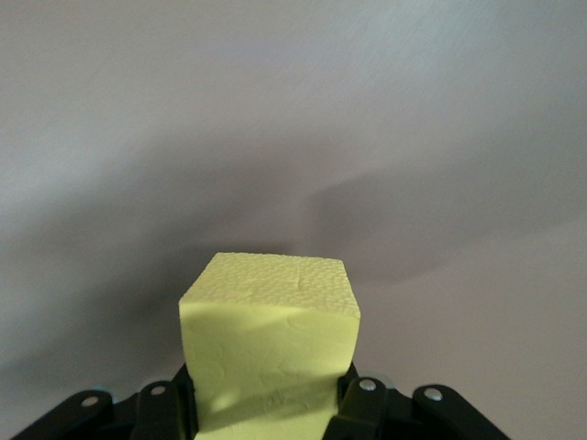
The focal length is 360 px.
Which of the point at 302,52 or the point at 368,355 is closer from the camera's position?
the point at 302,52

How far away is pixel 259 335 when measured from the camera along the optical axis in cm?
11.3

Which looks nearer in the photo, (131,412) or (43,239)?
(131,412)

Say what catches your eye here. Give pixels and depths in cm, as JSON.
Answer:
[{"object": "yellow cube", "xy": [271, 352], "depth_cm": 11.4}]

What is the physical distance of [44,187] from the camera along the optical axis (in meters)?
0.234

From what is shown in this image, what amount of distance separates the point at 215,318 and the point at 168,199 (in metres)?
0.145

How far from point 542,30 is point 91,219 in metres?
0.304

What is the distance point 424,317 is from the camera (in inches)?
10.27

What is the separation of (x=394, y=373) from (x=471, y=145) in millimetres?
179

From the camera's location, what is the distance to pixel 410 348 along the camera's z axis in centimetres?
27.0

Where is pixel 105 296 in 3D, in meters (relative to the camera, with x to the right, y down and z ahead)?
(-0.140, 0.055, 0.259)

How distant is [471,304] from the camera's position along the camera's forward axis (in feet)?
0.844

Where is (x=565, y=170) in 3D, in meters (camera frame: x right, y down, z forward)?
(0.174, -0.033, 0.227)

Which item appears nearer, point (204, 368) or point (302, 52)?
point (204, 368)

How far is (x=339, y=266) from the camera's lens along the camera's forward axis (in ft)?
0.512

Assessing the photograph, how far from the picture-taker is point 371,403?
4.09 inches

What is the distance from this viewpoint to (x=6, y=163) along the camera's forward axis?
230 mm

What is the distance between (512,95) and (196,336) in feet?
0.729
